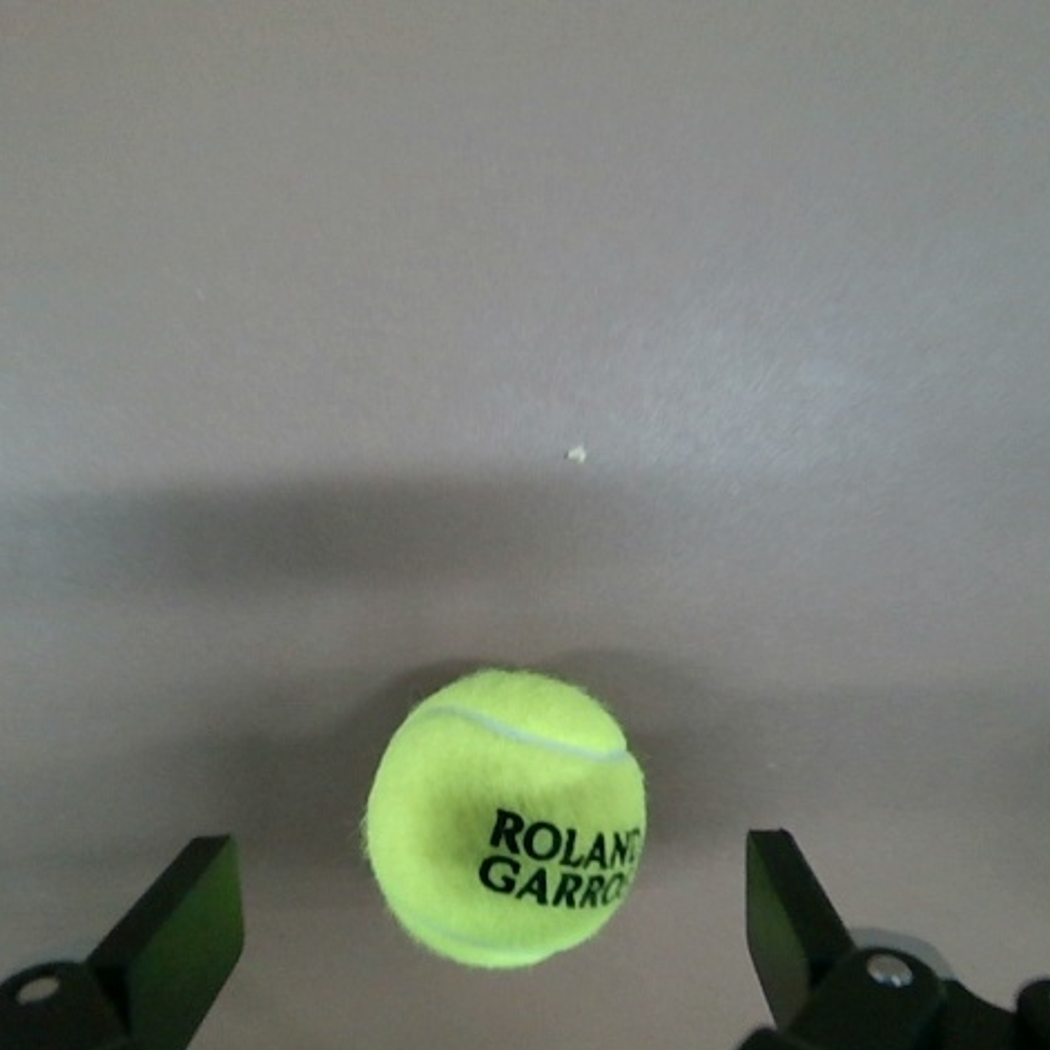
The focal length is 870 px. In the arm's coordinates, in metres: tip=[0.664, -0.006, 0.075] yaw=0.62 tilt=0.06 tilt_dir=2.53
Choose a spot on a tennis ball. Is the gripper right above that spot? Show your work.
Tennis ball: pixel (504, 825)
Where the gripper would land: (501, 814)
Error right in the picture ≈ 0.000 m
Error up in the picture ≈ -0.003 m
Picture right, in the arm's axes = (cos(yaw), sin(yaw)) = (cos(0.62), sin(0.62)) = (0.814, 0.581)
Picture up, in the arm's axes = (-sin(yaw), cos(yaw)) = (-0.581, 0.814)
Move = error right × picture right + error up × picture up = 0.000 × (0.814, 0.581) + (-0.003) × (-0.581, 0.814) = (0.002, -0.002) m
New position = tip + move = (0.664, -0.006) + (0.002, -0.002) = (0.666, -0.008) m
Distance to move = √(0.002² + (-0.002)²) = 0.003 m
Lined up (within 0.02 m)? 0.003 < 0.02, so yes
